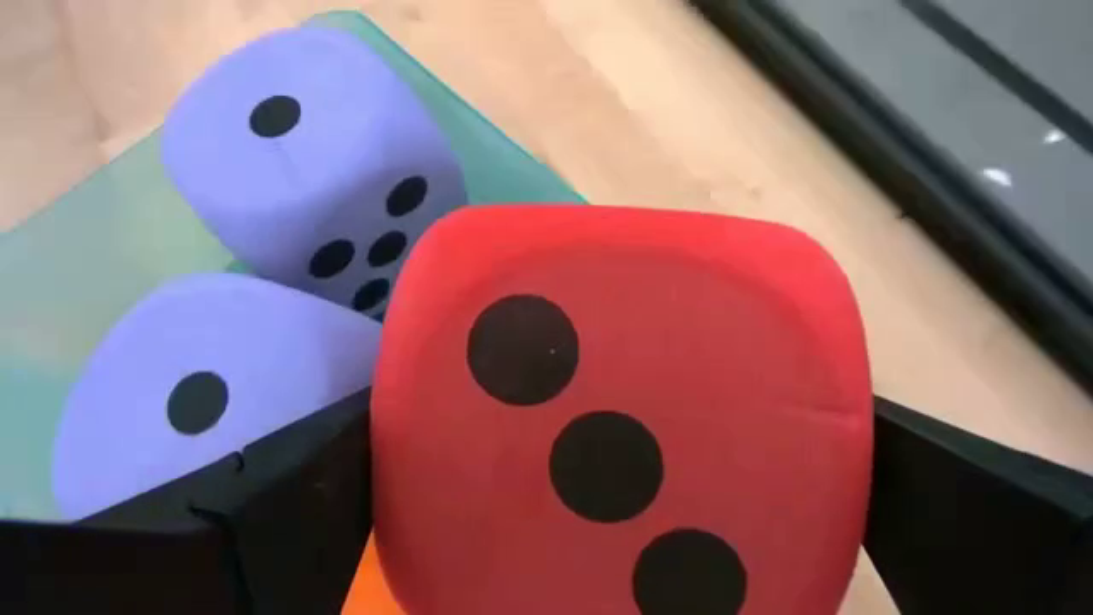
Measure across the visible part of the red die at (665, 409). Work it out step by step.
Actual size ≈ 7.4 cm
Opposite edges: (373, 409), (871, 409)
Size in the image = 871 - 373 = 498 px
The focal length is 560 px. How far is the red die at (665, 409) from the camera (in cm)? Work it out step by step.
Depth = focal length * actual size / size in the image = 560 * 7.4 / 498 = 8.3 cm
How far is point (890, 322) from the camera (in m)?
0.220
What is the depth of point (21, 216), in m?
0.267
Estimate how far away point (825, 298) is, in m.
0.080
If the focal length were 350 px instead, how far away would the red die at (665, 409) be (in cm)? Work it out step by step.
Depth = focal length * actual size / size in the image = 350 * 7.4 / 498 = 5.2 cm
